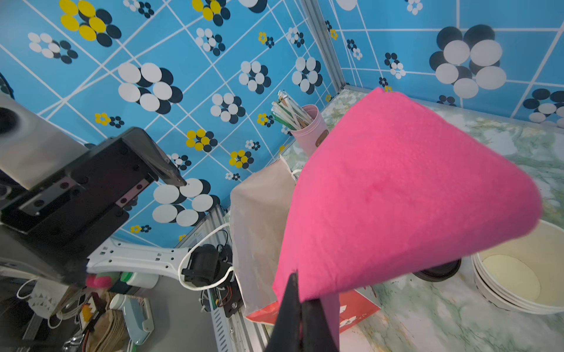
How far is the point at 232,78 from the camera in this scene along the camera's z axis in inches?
26.17

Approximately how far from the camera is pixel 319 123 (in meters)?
0.565

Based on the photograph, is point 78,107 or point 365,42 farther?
point 365,42

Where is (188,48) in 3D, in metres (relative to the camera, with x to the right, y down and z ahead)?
(-0.318, -0.333, 0.569)

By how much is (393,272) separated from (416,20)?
1.997 ft

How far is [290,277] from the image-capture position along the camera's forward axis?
0.084 metres

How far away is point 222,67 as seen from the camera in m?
0.635

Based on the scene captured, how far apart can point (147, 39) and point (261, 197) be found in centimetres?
50.9

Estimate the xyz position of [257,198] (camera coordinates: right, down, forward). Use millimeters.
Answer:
(-81, 53, 401)

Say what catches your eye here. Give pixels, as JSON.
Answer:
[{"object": "bright pink paper napkin", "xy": [396, 198]}]

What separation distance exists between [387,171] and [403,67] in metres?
0.655

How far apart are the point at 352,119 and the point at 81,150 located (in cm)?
25.5

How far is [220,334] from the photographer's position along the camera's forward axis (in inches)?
20.02

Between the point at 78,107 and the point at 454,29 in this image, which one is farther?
the point at 78,107

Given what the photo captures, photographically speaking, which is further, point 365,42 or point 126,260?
point 365,42

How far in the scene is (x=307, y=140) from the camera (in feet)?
1.898

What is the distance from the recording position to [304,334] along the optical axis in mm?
61

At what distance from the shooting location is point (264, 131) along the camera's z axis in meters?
0.810
